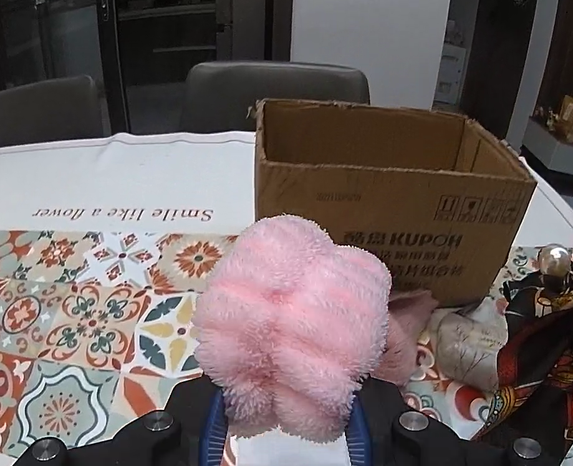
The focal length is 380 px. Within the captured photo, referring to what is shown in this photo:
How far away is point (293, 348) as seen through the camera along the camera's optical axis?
9.1cm

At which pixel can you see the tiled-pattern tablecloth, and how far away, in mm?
(9, 322), 318 mm

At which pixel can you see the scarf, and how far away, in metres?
[548, 347], 0.131 metres

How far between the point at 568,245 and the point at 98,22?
172.4 centimetres

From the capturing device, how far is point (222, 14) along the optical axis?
1.471m

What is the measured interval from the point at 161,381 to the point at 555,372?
28.0cm

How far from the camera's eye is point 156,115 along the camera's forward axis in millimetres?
2673

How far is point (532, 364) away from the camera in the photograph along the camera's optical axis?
0.133 m

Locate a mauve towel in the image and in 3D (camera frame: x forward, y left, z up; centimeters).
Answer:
(405, 328), at (30.1, -9.9, -7.9)

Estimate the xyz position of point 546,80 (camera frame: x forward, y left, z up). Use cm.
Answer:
(202.2, -176.2, 106.1)

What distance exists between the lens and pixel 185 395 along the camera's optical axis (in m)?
0.087

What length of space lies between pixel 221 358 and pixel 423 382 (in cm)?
26.0

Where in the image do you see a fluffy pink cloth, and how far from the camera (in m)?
(293,322), 0.092 m

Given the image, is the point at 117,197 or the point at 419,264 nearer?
the point at 419,264

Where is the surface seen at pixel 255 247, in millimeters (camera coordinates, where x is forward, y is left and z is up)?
(104, 8, -4)

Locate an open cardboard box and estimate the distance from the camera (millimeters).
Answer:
[390, 197], 276 millimeters

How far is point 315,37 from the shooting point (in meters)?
1.311

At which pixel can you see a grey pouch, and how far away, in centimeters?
(467, 337), 31.7 centimeters

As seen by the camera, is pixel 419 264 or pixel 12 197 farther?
pixel 12 197

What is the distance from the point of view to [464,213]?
0.939 ft

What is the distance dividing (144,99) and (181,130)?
8.682 ft

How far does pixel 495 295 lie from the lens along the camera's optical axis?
380 millimetres

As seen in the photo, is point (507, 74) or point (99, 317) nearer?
point (99, 317)
